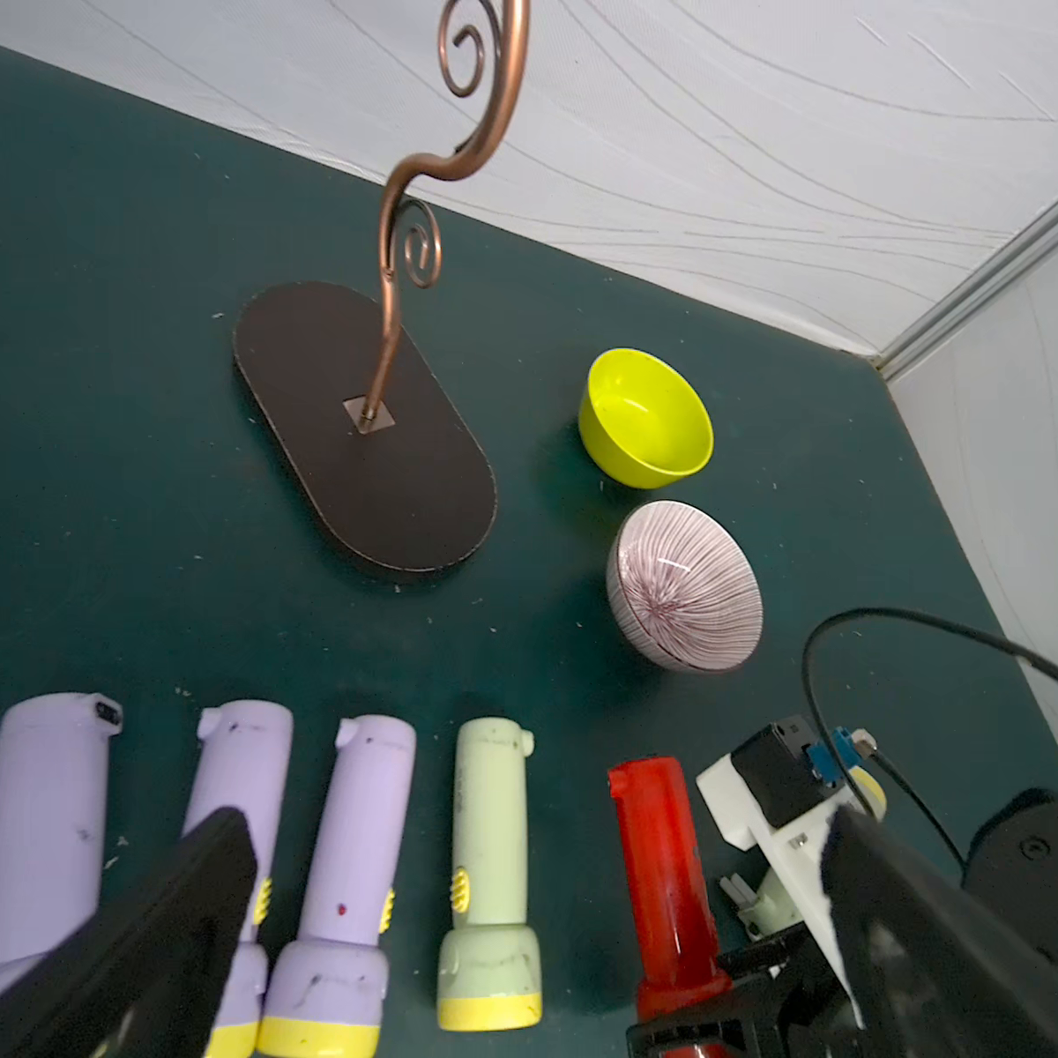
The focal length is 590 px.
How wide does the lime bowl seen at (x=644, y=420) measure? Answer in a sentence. From the image, the width of the lime bowl seen at (x=644, y=420) is estimated at 0.111 m.
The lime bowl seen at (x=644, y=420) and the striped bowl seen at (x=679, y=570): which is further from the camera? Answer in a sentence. Of the lime bowl seen at (x=644, y=420) and the striped bowl seen at (x=679, y=570), the more remote from the camera is the lime bowl.
